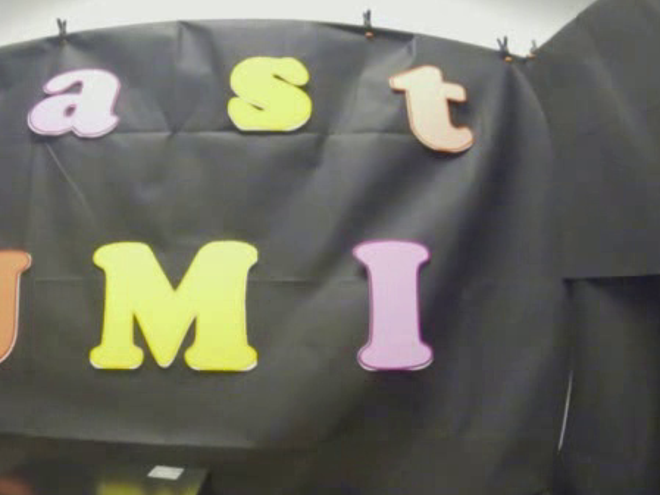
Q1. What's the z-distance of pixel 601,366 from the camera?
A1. 903 millimetres

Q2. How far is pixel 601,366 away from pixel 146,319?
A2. 998 millimetres

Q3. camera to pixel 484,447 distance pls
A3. 945 millimetres

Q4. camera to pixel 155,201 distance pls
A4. 954 millimetres

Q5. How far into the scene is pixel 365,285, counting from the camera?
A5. 973 millimetres

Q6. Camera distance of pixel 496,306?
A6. 1019 millimetres

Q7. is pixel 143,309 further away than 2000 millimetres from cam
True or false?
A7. false

